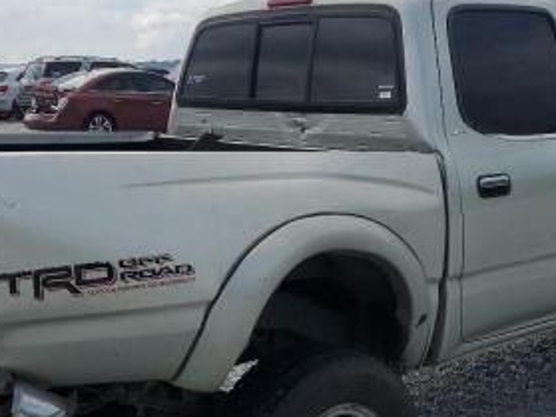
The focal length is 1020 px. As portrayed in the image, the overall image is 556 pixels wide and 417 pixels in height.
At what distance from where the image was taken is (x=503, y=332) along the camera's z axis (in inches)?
160

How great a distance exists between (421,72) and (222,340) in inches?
56.0

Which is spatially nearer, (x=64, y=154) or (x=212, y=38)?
(x=64, y=154)

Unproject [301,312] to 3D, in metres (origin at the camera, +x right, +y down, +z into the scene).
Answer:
(0.09, 0.37, 3.66)

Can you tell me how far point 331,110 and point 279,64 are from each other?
423 millimetres

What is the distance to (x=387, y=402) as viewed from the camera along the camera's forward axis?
3.38m

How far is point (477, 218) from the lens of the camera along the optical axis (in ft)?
12.6

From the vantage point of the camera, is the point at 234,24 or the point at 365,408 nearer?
the point at 365,408

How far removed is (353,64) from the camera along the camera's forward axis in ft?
13.4

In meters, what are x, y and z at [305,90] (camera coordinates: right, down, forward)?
(0.12, -0.49, 4.28)

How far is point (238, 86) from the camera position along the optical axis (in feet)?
15.2

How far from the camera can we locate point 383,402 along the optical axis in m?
3.37

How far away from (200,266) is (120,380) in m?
0.40

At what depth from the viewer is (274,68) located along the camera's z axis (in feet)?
14.6

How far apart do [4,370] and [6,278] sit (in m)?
0.27

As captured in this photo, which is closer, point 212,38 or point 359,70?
point 359,70

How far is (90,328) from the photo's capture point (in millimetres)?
2834

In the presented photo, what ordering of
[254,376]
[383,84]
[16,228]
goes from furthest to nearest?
[383,84], [254,376], [16,228]

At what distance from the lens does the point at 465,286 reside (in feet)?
12.6

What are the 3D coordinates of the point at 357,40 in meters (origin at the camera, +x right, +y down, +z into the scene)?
(0.32, -0.66, 4.08)

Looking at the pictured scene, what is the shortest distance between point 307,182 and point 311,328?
63cm

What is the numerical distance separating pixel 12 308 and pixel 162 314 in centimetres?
43

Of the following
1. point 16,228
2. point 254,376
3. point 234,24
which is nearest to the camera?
point 16,228
